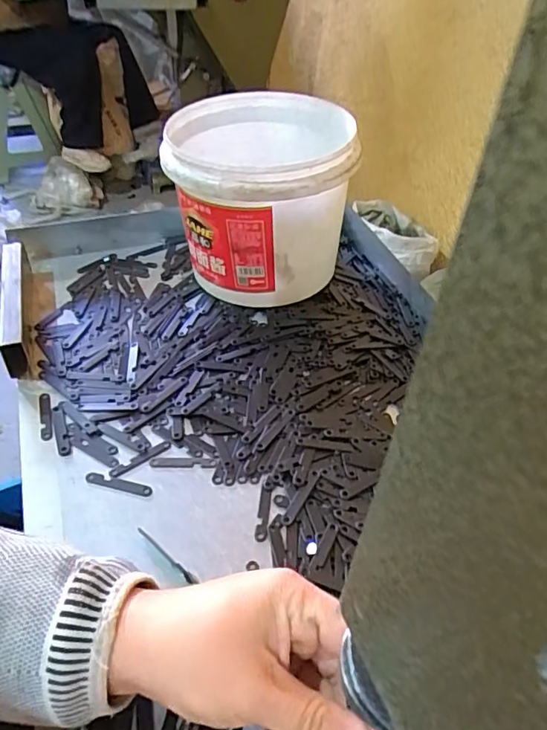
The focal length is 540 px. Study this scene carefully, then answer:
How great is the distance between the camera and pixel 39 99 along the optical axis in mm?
2209

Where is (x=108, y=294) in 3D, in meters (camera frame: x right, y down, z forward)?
(-0.176, -0.075, 0.576)

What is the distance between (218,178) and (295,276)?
12.9cm

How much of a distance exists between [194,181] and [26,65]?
6.777 feet

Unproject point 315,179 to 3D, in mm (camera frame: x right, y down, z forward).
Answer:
(36, -160, 468)

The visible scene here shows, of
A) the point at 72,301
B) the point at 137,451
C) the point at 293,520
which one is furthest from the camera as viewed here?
the point at 72,301

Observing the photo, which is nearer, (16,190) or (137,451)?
(137,451)

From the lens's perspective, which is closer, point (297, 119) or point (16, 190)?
point (297, 119)

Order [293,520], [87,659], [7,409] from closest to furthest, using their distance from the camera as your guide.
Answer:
[87,659], [293,520], [7,409]

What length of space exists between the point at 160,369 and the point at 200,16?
1.794 metres

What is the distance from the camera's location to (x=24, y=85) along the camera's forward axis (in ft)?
7.141

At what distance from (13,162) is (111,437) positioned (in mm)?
2426

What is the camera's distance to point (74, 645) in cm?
24.1

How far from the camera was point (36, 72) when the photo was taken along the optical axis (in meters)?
2.055

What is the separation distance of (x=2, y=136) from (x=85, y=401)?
2.301m

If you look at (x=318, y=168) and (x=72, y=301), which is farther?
(x=72, y=301)

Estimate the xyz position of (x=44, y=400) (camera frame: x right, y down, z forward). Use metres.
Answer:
(-0.197, 0.030, 0.467)

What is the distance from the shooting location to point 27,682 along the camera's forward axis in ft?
0.797

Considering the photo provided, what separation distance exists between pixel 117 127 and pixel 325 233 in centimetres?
207.2

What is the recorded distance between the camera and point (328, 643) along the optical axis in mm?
247

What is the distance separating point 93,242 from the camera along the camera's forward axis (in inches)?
25.57

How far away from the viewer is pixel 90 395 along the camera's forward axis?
47.4cm

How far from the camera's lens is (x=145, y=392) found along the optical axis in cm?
47.7
